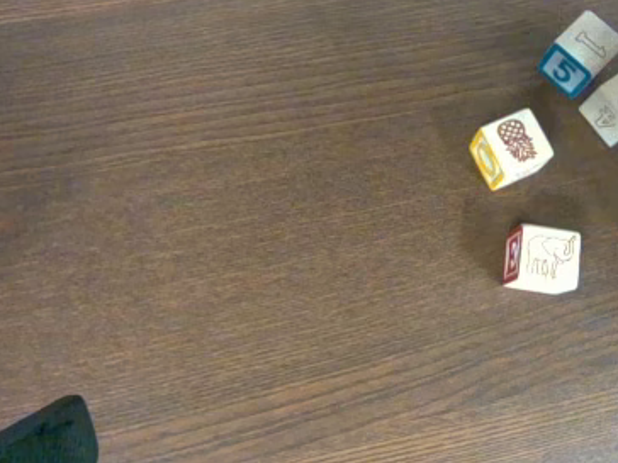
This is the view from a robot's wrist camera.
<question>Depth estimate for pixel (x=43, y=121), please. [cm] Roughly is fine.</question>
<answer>Maybe 33 centimetres.</answer>
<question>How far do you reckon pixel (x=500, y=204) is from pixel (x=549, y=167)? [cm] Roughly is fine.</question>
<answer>Looks like 4 centimetres.</answer>
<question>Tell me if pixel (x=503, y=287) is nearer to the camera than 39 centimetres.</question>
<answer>Yes</answer>
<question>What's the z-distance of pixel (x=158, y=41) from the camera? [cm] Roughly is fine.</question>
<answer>Approximately 34 centimetres.</answer>
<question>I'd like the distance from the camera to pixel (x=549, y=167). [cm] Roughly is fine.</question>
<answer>It's about 31 centimetres away.</answer>
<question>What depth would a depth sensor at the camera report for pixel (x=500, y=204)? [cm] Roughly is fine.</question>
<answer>Approximately 31 centimetres.</answer>
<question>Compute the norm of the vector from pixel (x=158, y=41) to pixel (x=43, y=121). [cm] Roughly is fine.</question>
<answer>8 centimetres or so.</answer>
